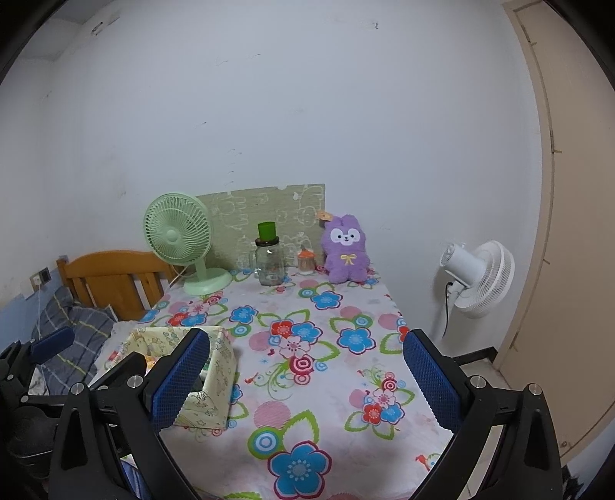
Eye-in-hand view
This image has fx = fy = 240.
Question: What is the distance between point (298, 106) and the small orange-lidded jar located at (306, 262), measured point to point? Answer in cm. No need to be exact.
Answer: 51 centimeters

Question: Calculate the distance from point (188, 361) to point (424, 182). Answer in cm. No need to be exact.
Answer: 86 centimeters

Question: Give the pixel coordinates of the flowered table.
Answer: (315, 385)

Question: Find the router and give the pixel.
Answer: No router in view

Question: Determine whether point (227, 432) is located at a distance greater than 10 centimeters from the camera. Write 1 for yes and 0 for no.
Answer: 1

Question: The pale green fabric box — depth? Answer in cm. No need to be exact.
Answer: 30 centimeters

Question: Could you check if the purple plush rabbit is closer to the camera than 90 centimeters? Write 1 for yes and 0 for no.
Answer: 1

